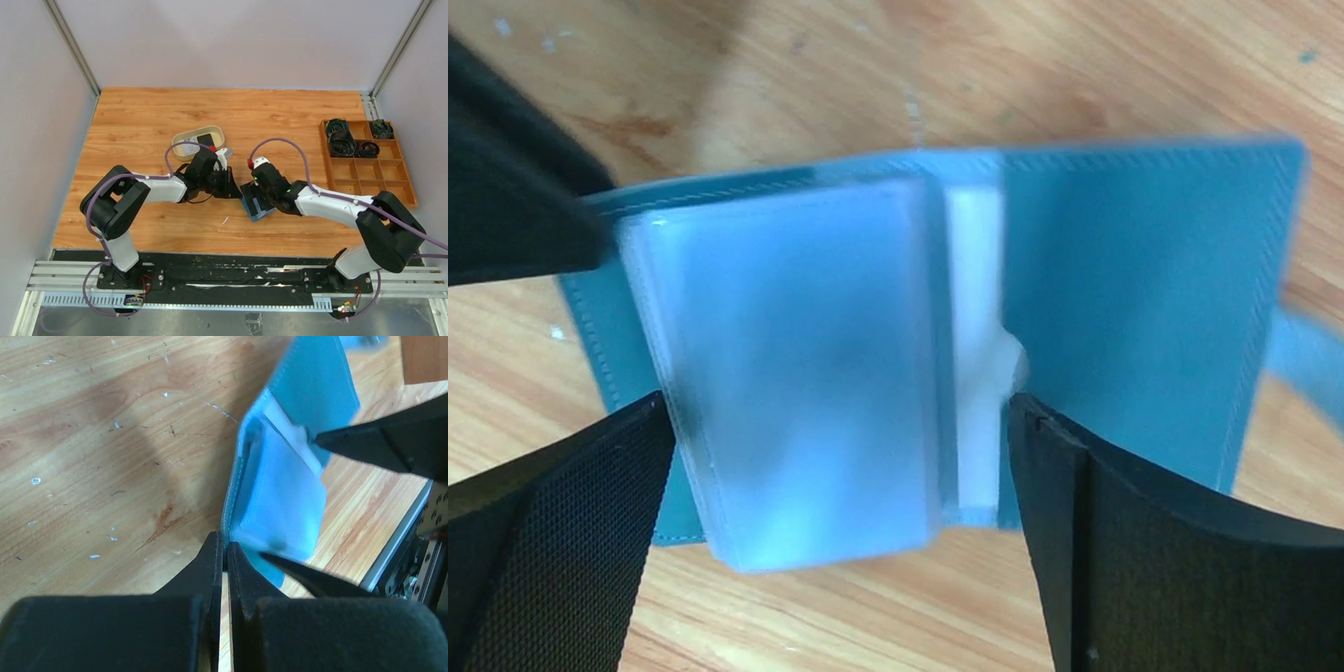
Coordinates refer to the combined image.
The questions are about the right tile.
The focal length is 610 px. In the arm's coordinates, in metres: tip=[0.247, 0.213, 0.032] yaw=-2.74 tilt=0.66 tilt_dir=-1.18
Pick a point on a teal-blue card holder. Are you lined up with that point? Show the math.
Teal-blue card holder: at (1133, 292)
Going straight down, the gripper lands at: (842, 410)
Gap right in the picture: about 0.068 m
Gap up in the picture: about 0.030 m
Picture right, in the arm's axes = (cos(yaw), sin(yaw)) = (cos(-2.74), sin(-2.74)) = (-0.920, -0.391)
Picture up, in the arm's axes = (-sin(yaw), cos(yaw)) = (0.391, -0.920)
Move = gap right * picture right + gap up * picture up = 0.068 * (-0.920, -0.391) + 0.030 * (0.391, -0.920) = (-0.051, -0.054) m
Target = tip + move = (0.247, 0.213) + (-0.051, -0.054) = (0.196, 0.159) m
Distance to move = sqrt((-0.051)^2 + (-0.054)^2) = 0.074 m
Lined up (within 0.02 m)? 0.074 >= 0.02, so no
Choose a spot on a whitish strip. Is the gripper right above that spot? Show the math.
Whitish strip: at (974, 278)
Going straight down, the gripper lands at: (842, 410)
Gap right in the picture: about 0.030 m
Gap up in the picture: about 0.033 m
Picture right, in the arm's axes = (cos(yaw), sin(yaw)) = (cos(-2.74), sin(-2.74)) = (-0.920, -0.391)
Picture up, in the arm's axes = (-sin(yaw), cos(yaw)) = (0.391, -0.920)
Move = gap right * picture right + gap up * picture up = 0.030 * (-0.920, -0.391) + 0.033 * (0.391, -0.920) = (-0.015, -0.042) m
Target = tip + move = (0.247, 0.213) + (-0.015, -0.042) = (0.232, 0.171) m
Distance to move = sqrt((-0.015)^2 + (-0.042)^2) = 0.045 m
Lined up (within 0.02 m)? 0.045 >= 0.02, so no
